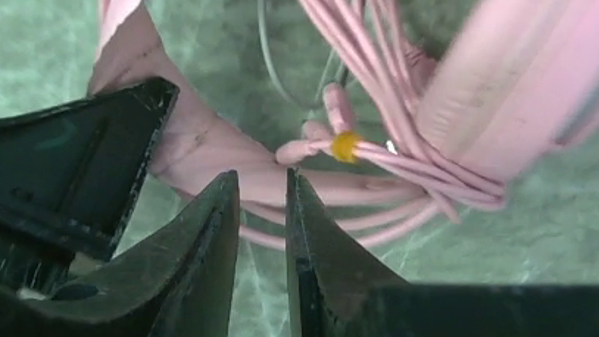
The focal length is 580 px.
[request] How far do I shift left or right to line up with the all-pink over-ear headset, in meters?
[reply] 0.083 to the right
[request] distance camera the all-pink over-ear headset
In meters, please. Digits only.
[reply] 0.157
